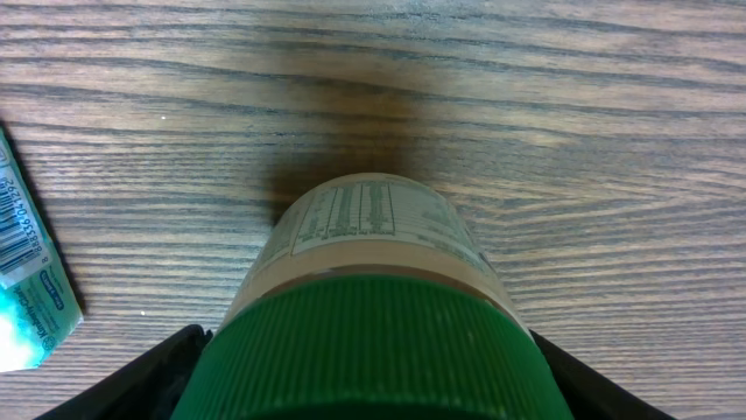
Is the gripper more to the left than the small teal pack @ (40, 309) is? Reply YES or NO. NO
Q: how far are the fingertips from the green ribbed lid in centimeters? around 4.1 cm
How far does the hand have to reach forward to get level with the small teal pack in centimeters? around 2.0 cm
